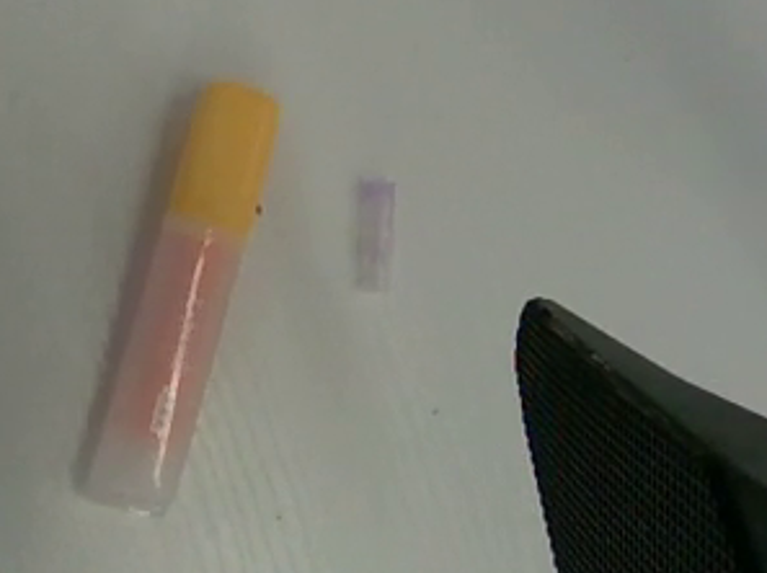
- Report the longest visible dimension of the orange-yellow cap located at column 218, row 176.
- 1.6 inches
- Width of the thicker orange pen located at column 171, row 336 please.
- 0.9 inches
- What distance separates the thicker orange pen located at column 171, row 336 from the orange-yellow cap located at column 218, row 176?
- 1.8 inches
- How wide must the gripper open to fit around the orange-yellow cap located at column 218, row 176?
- 0.9 inches
